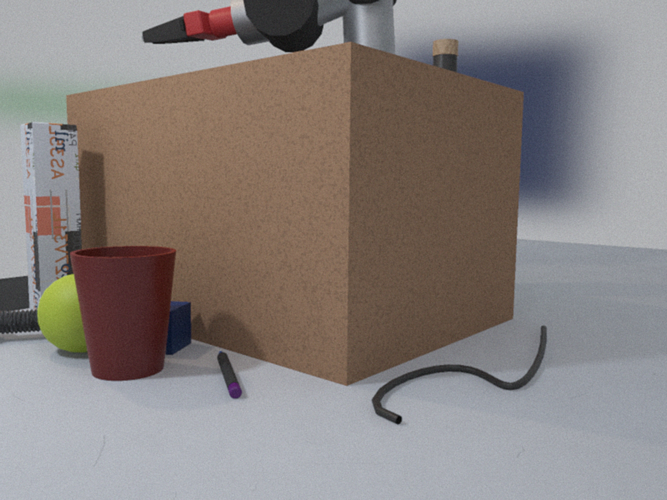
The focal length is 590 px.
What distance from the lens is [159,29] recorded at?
89.8 centimetres

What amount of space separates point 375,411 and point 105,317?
7.28 inches

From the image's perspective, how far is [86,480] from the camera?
0.26 m

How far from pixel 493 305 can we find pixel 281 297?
0.741 ft

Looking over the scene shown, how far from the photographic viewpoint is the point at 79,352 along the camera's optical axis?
17.66 inches

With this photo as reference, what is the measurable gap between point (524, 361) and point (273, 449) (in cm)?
23.1

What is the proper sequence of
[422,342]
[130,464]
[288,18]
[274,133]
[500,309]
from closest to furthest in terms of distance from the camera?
[130,464], [274,133], [422,342], [500,309], [288,18]

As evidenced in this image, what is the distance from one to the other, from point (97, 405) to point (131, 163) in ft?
0.84

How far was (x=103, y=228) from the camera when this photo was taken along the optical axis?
0.58 meters

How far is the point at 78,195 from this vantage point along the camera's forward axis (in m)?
0.55

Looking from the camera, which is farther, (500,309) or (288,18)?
(288,18)

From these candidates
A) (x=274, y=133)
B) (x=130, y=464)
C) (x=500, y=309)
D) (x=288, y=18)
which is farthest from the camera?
(x=288, y=18)

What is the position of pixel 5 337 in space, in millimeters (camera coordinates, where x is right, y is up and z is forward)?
(-277, -74, 497)

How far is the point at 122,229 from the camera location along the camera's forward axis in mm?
557

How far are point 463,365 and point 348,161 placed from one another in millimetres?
167

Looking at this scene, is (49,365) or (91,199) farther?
(91,199)

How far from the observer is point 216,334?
1.560ft

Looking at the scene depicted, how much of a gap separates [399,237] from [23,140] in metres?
0.36

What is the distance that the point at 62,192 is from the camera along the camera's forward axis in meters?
0.54

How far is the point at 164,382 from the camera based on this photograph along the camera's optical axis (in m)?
0.39

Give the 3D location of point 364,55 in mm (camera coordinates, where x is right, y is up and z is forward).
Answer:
(20, 124, 373)

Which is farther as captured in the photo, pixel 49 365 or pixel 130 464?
pixel 49 365

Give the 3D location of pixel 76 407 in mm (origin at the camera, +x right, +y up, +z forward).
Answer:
(-152, -93, 348)
